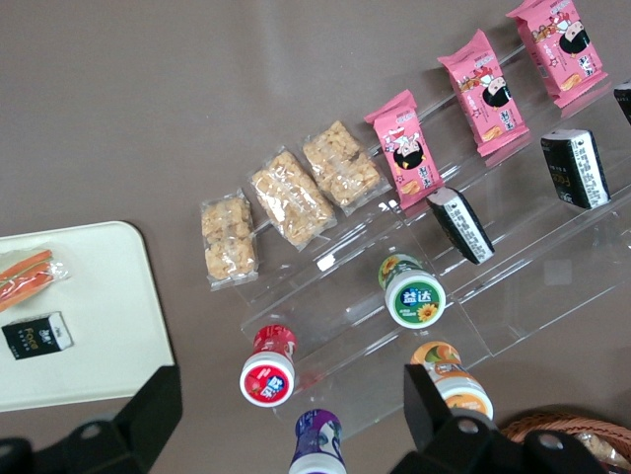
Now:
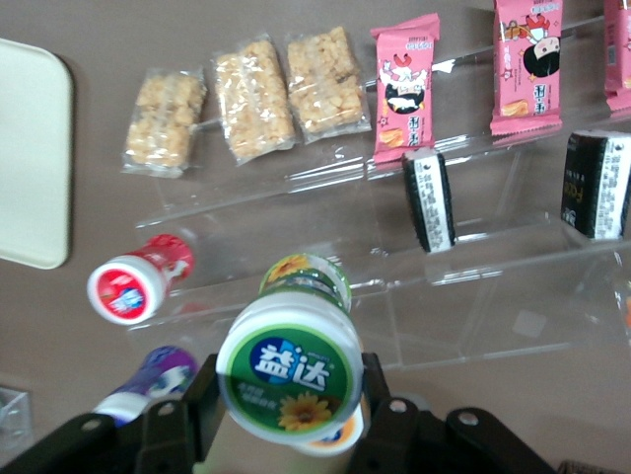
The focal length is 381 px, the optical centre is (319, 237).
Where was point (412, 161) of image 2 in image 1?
[442, 205]
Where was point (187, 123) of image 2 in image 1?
[247, 234]
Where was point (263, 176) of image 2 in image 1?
[315, 250]
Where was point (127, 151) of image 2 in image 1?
[210, 273]
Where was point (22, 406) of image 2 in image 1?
out of view
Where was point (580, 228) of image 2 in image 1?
[578, 204]
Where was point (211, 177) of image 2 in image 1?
[274, 266]
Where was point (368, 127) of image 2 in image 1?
[388, 187]
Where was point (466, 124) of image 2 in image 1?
[456, 153]
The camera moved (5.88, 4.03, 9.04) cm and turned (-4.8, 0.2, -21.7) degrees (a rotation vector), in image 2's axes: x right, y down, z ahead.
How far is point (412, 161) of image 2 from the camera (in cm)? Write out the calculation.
In image 1: (442, 205)
Lens distortion: small
With the camera's turn undone = (442, 205) rotated by (4.8, -0.2, 21.7) degrees = (450, 221)
Parallax in y = 221 − 161 = 60 px
Pixels from centre = 221 − 237 = -16 px
Depth = (focal length × move down − pixels from centre × move ahead) / parallax = (381 × 4.03 − (-16) × 9.04) / 60 = (1535.43 − (-144.64)) / 60 = 1680.07 / 60 = 28.0 cm
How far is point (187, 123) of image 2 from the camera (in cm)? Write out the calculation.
In image 1: (247, 234)
Lens distortion: small
With the camera's turn undone = (247, 234) rotated by (4.8, -0.2, 21.7) degrees = (257, 176)
Parallax in x = 257 − 187 = 70 px
Pixels from centre = 257 − 319 = -62 px
Depth = (focal length × move right − pixels from centre × move ahead) / parallax = (381 × 5.88 − (-62) × 9.04) / 70 = (2240.28 − (-560.48)) / 70 = 2800.76 / 70 = 40.0 cm
